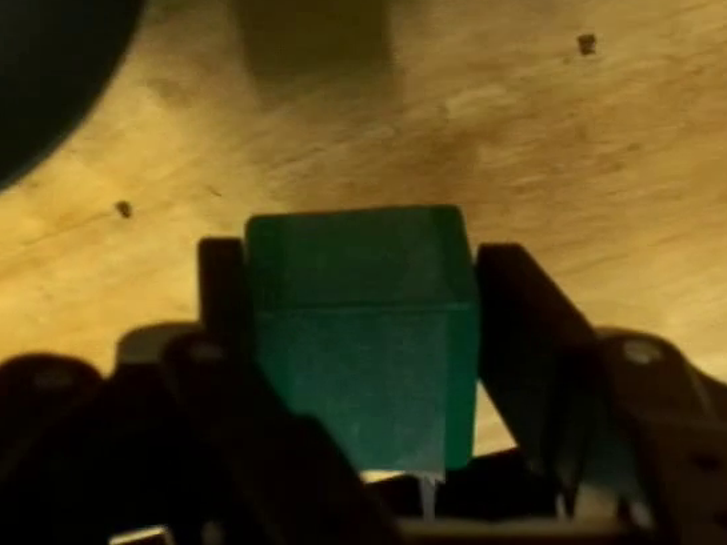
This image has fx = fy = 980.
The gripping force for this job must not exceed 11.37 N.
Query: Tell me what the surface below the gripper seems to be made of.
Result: The surface appears to be made of wood, with a visible light-brown grain.
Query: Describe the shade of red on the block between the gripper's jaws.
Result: The block between the jaws isn't red; it is dark green.
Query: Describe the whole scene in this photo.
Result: A dark gripper holds a green block between its two jaws above a wood-grained surface. Part of a dark object with a curved edge shows in the upper left corner, and a couple of small dark specks or marks are on the surface.
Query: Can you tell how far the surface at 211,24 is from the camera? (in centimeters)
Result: The surface at 211,24 sits about 25.8 cm away.
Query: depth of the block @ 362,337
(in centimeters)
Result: That's 15.6 cm.
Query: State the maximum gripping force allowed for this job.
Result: 11.37 N
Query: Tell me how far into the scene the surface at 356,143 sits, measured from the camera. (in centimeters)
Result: The depth is 28.5 cm.
